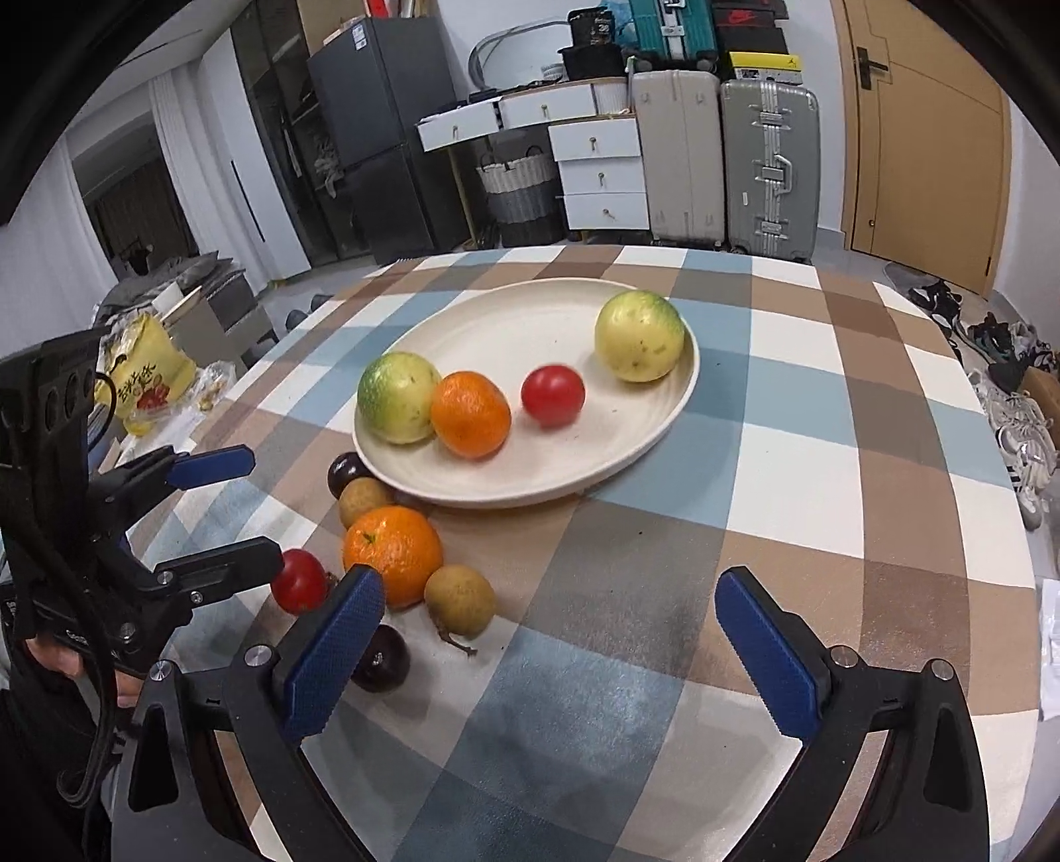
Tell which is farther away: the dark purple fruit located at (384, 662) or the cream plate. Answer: The cream plate is the farther one.
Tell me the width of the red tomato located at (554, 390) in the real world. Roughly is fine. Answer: Best guess: 33 millimetres.
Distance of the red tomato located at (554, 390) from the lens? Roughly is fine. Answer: Looks like 205 millimetres.
